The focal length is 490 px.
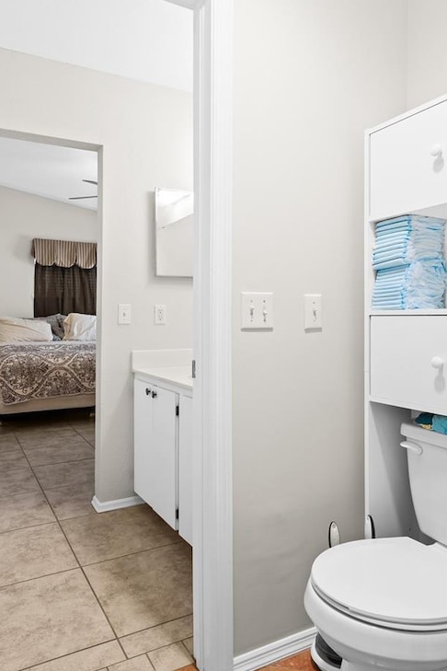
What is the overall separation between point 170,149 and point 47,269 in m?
4.67

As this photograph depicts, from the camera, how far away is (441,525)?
4.79 ft

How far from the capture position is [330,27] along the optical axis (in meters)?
1.71

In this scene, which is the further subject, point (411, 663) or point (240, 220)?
point (240, 220)

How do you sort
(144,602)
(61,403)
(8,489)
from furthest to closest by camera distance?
1. (61,403)
2. (8,489)
3. (144,602)

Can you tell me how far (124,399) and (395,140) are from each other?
6.57 feet

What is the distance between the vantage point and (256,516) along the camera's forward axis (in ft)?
5.05

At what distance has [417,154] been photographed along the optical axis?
1509 mm

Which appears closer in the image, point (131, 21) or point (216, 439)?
point (216, 439)

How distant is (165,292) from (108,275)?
1.25 ft

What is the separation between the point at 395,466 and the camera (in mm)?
1679

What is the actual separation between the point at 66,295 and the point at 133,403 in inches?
193

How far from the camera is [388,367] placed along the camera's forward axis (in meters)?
1.55

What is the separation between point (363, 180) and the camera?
5.81 ft

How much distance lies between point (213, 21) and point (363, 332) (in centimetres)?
108

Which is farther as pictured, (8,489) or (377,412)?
(8,489)

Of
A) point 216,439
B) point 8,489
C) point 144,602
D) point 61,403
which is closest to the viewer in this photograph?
point 216,439

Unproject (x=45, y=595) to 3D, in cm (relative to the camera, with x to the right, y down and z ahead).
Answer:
(-73, 107, 196)

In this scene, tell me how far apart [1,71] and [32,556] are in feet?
7.99

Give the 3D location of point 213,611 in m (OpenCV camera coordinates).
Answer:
(-0.03, 0.84, 1.46)

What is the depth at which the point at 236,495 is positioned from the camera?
1.51 m

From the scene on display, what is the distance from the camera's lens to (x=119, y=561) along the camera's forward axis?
226cm

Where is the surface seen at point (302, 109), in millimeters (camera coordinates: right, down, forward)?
(254, -729, 1648)
